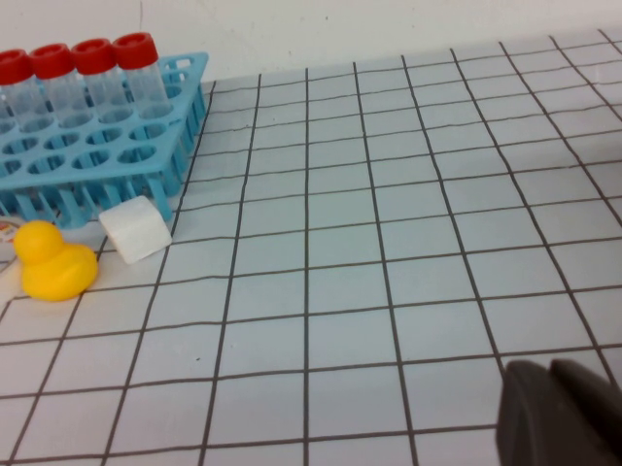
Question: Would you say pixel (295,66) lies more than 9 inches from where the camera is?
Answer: yep

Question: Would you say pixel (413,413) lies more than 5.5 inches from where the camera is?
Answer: yep

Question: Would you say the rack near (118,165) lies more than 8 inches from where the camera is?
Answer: yep

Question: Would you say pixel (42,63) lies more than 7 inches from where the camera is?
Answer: yep

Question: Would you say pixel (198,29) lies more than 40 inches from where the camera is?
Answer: nope

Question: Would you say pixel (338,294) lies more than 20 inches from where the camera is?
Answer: nope

